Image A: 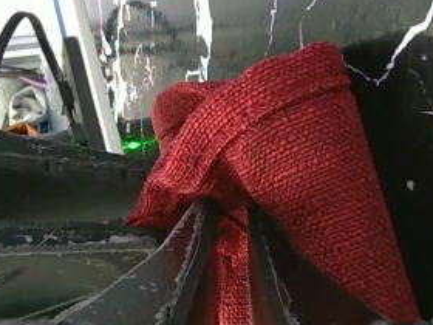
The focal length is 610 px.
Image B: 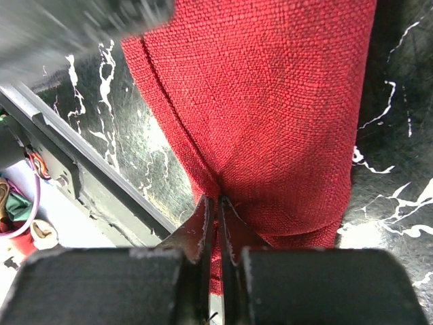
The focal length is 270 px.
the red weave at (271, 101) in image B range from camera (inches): 3.6
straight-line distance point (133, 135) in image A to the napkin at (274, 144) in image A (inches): 8.7
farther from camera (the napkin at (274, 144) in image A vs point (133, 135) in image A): point (133, 135) in image A
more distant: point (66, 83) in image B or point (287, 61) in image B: point (66, 83) in image B
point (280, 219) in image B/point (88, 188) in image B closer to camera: point (280, 219) in image B
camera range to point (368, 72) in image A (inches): 4.3
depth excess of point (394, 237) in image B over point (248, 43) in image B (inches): 0.9
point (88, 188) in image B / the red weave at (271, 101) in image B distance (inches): 10.2
